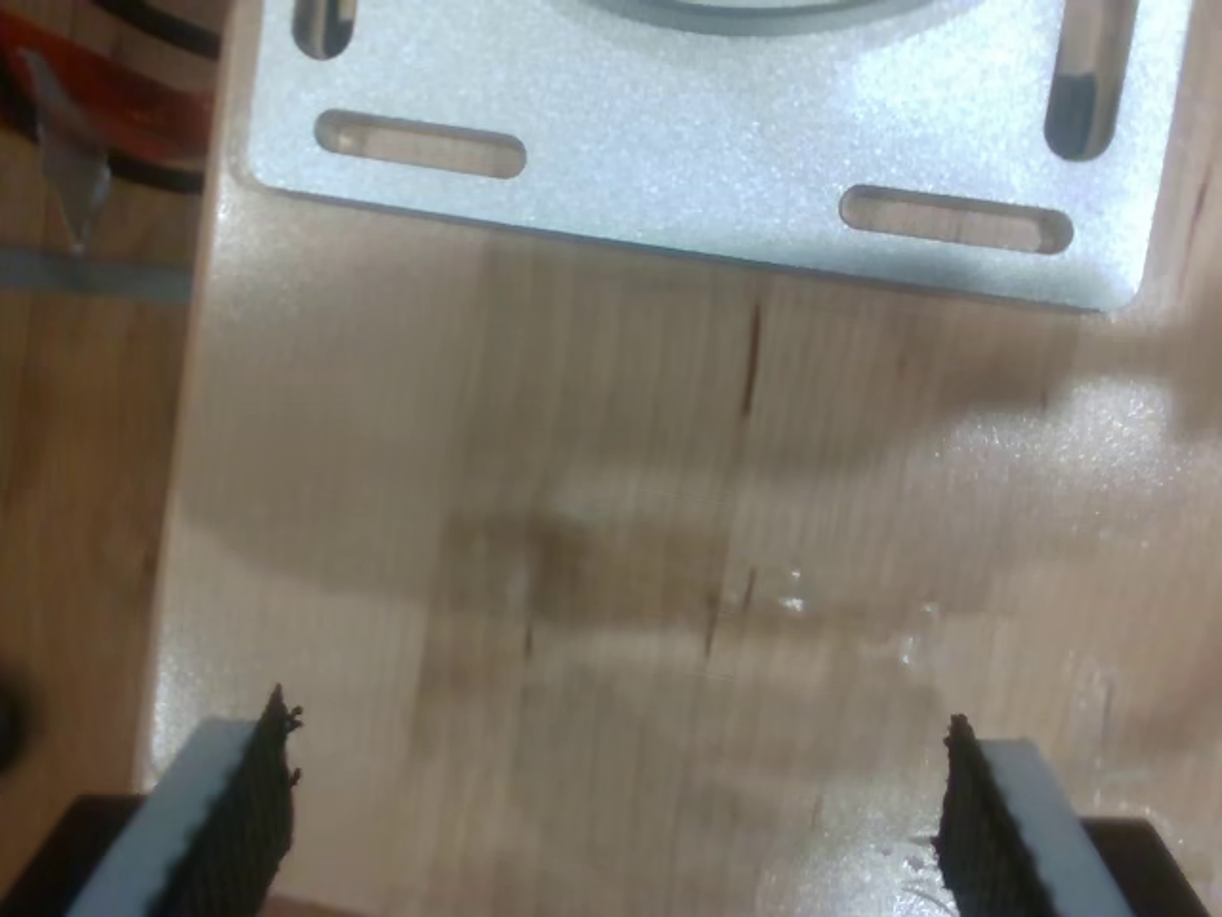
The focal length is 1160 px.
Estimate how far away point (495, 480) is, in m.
0.175
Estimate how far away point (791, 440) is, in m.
0.170
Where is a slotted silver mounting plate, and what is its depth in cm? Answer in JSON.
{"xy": [669, 138], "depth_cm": 16.4}
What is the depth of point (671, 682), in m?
0.176
